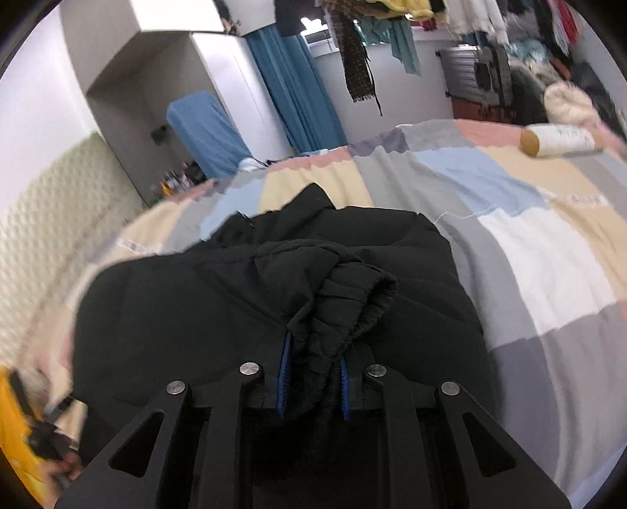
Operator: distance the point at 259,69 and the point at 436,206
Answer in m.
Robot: 1.737m.
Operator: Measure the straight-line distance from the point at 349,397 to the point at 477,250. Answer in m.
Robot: 0.251m.
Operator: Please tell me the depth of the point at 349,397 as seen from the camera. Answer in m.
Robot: 0.068m.
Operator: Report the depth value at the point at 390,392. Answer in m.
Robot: 0.065m.
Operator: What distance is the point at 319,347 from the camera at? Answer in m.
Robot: 0.094m.
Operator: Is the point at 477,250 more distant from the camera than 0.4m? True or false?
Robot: False.
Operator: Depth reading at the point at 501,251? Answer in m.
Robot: 0.222m.
